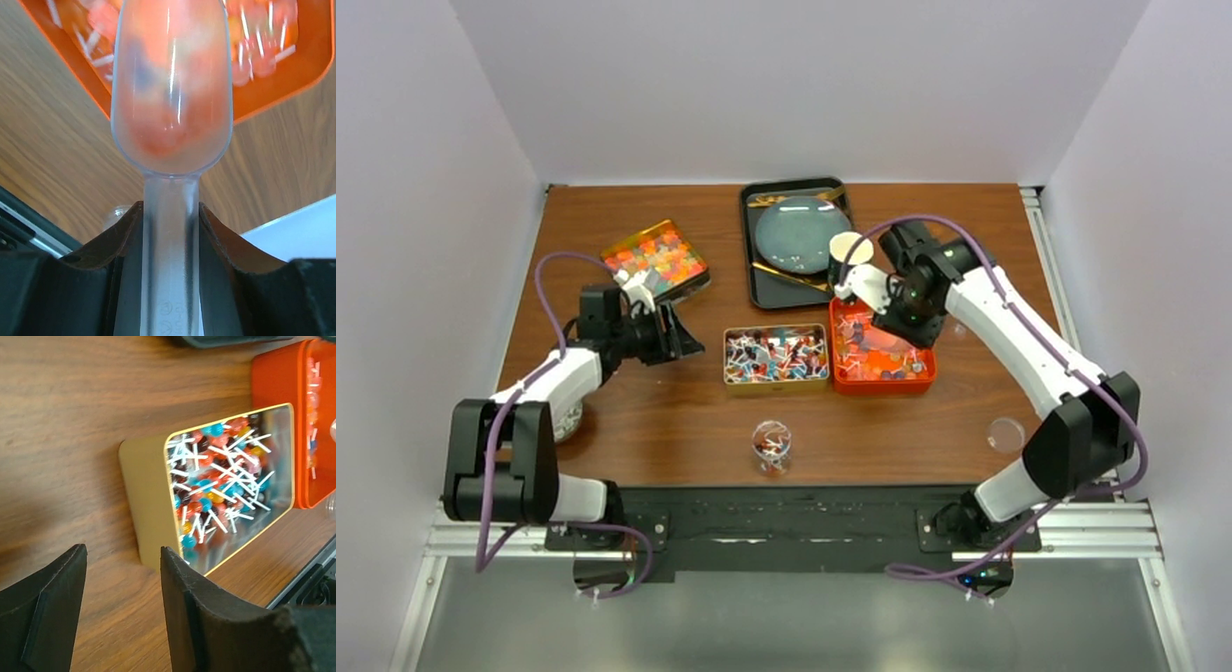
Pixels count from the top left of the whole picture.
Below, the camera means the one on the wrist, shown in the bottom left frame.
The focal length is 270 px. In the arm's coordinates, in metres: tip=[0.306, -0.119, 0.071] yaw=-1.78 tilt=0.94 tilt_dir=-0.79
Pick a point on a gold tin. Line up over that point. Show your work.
Gold tin: at (145, 504)
Spot straight below the gripper: (75, 533)
Offset right in the picture ≈ 0.046 m
Offset up in the picture ≈ 0.021 m
Picture right, in the arm's axes = (cos(yaw), sin(yaw)) = (cos(-1.78), sin(-1.78)) = (-0.208, -0.978)
Picture up, in the arm's axes = (-sin(yaw), cos(yaw)) = (0.978, -0.208)
Move = offset right × picture right + offset up × picture up = 0.046 × (-0.208, -0.978) + 0.021 × (0.978, -0.208) = (0.011, -0.049) m
New position = tip + move = (0.306, -0.119) + (0.011, -0.049) = (0.317, -0.168) m
Length of the move = √(0.011² + (-0.049)²) = 0.050 m
Lined up already (within 0.02 m)? 0.050 ≥ 0.02, so no
